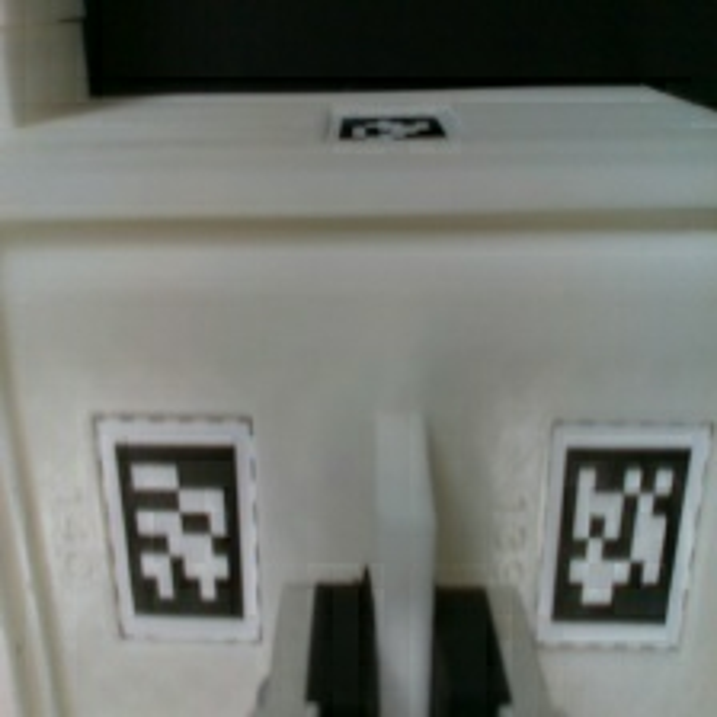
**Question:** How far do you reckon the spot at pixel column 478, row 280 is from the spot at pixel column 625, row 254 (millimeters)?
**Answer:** 24 millimeters

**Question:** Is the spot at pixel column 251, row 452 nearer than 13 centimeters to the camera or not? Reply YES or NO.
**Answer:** YES

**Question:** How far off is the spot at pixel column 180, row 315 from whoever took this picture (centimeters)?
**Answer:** 7.0 centimeters

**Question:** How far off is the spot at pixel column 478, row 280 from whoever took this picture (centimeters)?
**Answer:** 6.7 centimeters

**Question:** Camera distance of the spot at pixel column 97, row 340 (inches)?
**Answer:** 2.8 inches

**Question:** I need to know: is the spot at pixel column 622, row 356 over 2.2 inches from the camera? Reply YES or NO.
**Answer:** YES

